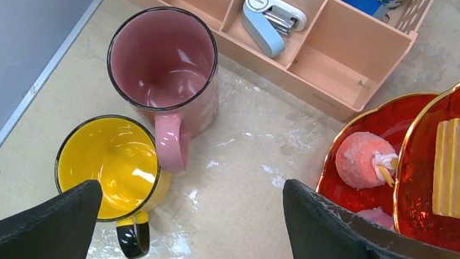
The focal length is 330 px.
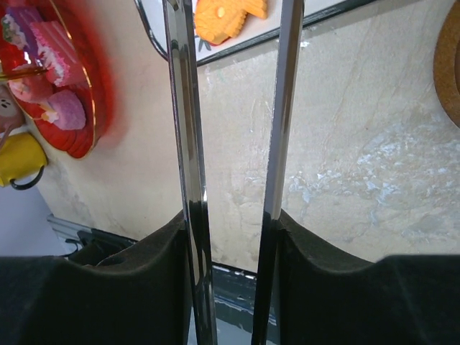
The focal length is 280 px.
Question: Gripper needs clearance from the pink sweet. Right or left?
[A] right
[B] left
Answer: A

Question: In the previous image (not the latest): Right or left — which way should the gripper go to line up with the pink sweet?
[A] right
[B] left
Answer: A

